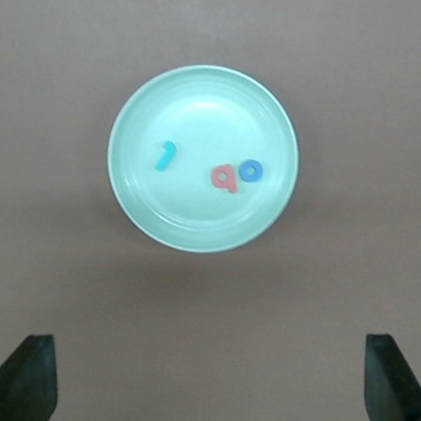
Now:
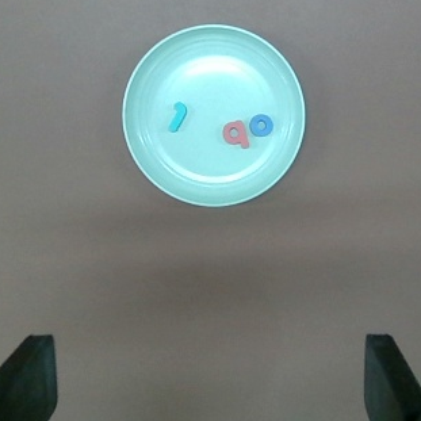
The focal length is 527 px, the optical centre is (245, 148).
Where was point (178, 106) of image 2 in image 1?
[166, 144]
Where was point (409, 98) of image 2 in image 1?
[400, 154]
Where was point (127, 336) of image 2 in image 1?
[93, 379]
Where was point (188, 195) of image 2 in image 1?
[171, 238]
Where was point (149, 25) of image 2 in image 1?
[144, 58]
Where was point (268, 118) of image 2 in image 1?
[259, 164]
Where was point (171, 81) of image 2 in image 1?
[162, 119]
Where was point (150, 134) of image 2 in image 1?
[135, 172]
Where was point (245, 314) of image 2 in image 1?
[218, 363]
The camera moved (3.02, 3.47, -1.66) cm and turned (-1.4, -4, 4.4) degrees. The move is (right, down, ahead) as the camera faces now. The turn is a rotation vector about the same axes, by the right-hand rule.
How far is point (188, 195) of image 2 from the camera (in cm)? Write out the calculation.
Same point in image 1: (171, 238)
Lens distortion: small
With the camera's turn undone = (171, 238) rotated by (1.4, 4, -4.4) degrees = (215, 228)
Disparity in y = 228 - 195 = 33 px
Pixels from centre = 228 - 148 = 80 px
Depth = (focal length * move down - pixels from centre * move ahead) / disparity = (527 * 3.47 - 80 * (-1.66)) / 33 = (1828.69 - (-132.8)) / 33 = 1961.49 / 33 = 59.4 cm
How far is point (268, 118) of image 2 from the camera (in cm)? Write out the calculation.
Same point in image 1: (259, 164)
Lens distortion: small
With the camera's turn undone = (259, 164) rotated by (1.4, 4, -4.4) degrees = (297, 149)
Disparity in y = 149 - 118 = 31 px
Pixels from centre = 149 - 148 = 1 px
Depth = (focal length * move down - pixels from centre * move ahead) / disparity = (527 * 3.47 - 1 * (-1.66)) / 31 = (1828.69 - (-1.66)) / 31 = 1830.35 / 31 = 59.0 cm
